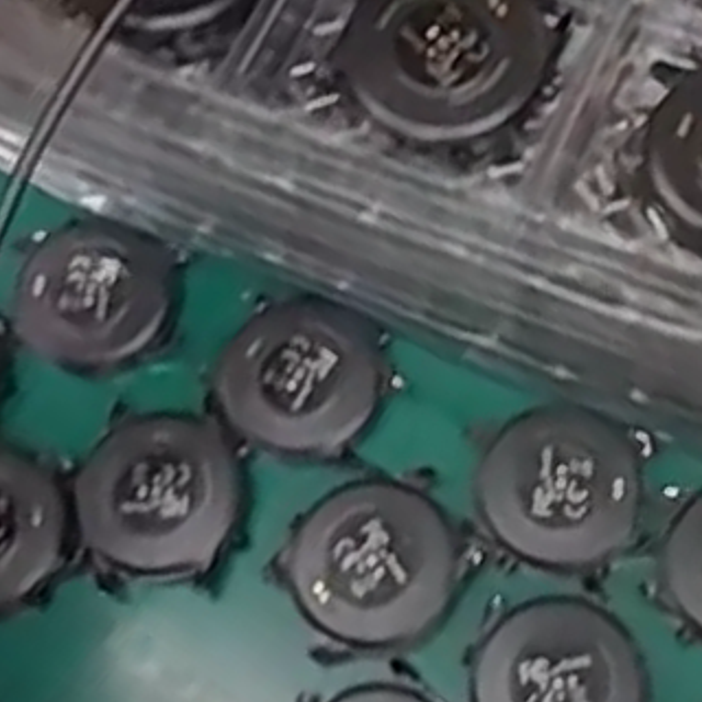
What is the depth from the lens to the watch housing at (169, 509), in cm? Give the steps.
Edge pixels: (73, 499), (246, 499)
True size parallel to the image plane ~ 4.7 cm
Size in pixels = 246 - 73 = 173 px
Focal length ~ 1370 px
Distance from the camera = focal length * true size / size in pixels = 1370 * 4.7 / 173 = 37.2 cm
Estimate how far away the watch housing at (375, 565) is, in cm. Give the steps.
Edge pixels: (305, 619), (443, 509)
True size parallel to the image plane ~ 4.6 cm
Size in pixels = sqrt((443 - 305)**2 + (619 - 509)**2) = 176 px
Distance from the camera = focal length * true size / size in pixels = 1370 * 4.6 / 176 = 35.8 cm
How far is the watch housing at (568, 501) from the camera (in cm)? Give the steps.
Edge pixels: (561, 407), (561, 572)
True size parallel to the image plane ~ 4.4 cm
Size in pixels = 572 - 407 = 165 px
Distance from the camera = focal length * true size / size in pixels = 1370 * 4.4 / 165 = 36.5 cm
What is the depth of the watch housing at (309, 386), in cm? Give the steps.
Edge pixels: (212, 377), (388, 377)
True size parallel to the image plane ~ 4.9 cm
Size in pixels = 388 - 212 = 176 px
Distance from the camera = focal length * true size / size in pixels = 1370 * 4.9 / 176 = 38.1 cm
